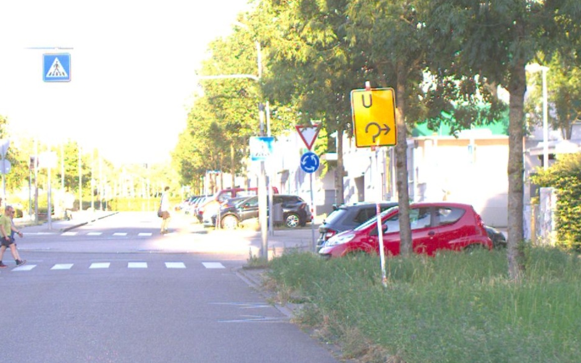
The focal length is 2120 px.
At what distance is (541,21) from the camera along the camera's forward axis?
24.4 meters

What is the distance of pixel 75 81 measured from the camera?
195 ft

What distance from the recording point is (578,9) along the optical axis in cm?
2571

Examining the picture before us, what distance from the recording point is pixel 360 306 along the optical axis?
23.0 m

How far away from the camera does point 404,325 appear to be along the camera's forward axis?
19061 mm

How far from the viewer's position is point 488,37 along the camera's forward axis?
26.4m

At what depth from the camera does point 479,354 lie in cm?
1484

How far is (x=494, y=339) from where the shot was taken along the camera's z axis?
14584 mm

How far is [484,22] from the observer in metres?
24.6
